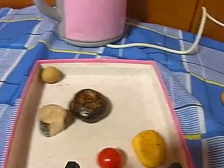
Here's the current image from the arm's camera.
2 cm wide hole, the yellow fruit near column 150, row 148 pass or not Nope.
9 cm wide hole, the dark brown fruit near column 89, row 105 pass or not Yep.
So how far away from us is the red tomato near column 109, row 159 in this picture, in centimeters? 20.5
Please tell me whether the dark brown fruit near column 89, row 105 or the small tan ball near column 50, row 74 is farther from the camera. small tan ball
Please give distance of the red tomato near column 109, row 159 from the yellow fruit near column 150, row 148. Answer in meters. 0.046
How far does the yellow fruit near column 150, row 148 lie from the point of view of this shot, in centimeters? 21.9
